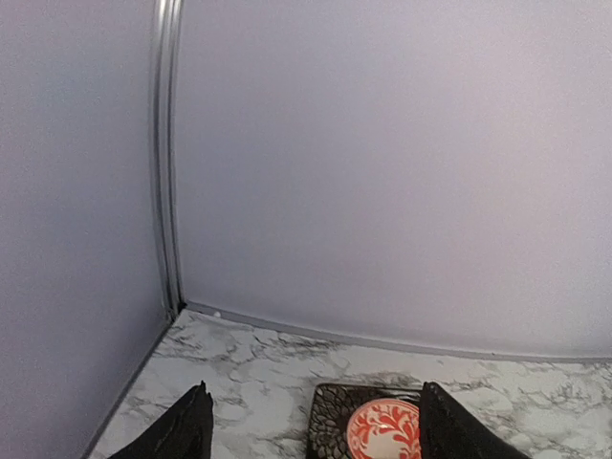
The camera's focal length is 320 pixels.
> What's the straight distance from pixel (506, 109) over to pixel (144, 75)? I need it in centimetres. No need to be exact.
52 cm
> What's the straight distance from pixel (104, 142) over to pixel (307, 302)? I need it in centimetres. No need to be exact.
41 cm
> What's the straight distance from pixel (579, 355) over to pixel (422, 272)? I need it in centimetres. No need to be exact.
47 cm
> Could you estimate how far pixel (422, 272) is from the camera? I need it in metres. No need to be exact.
0.50 m
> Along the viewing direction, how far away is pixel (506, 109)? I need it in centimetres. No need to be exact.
37 cm
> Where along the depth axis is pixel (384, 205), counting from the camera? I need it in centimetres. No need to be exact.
47 cm
